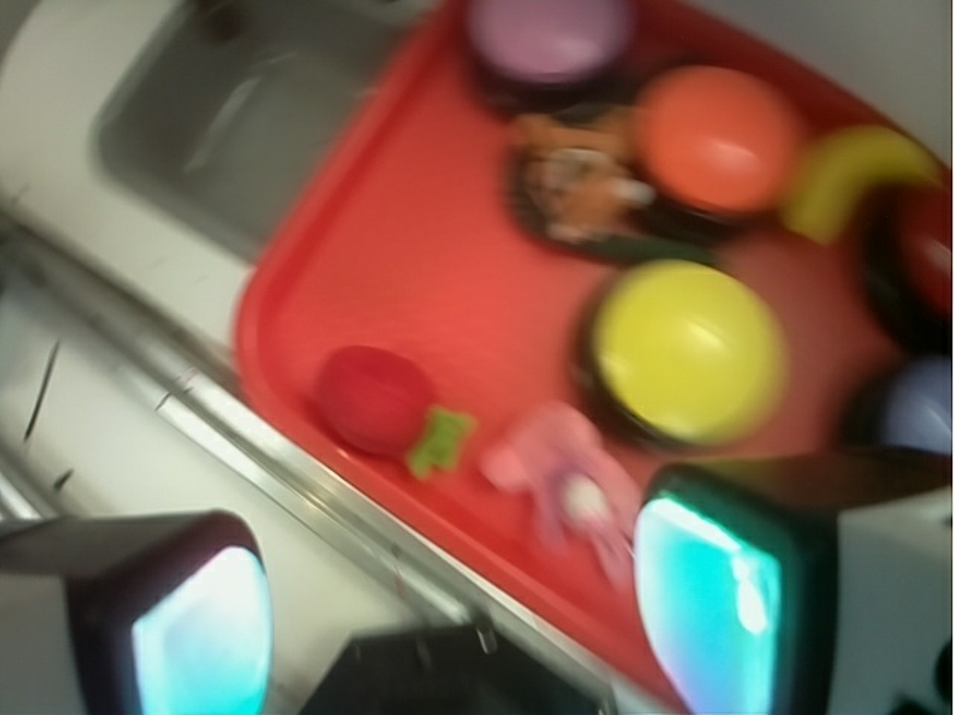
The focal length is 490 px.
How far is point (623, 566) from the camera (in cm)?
21.2
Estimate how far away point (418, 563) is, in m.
0.220
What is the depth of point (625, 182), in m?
0.206
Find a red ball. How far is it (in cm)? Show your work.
Pixel: (373, 398)
Opposite edges: (317, 376), (424, 422)
Size in the image = sqrt((424 - 317)^2 + (422 - 376)^2) = 116 px
Actual size: about 5.0 cm
Distance from the camera = focal length * actual size / size in the image = 490 * 5.0 / 116 = 21.1 cm
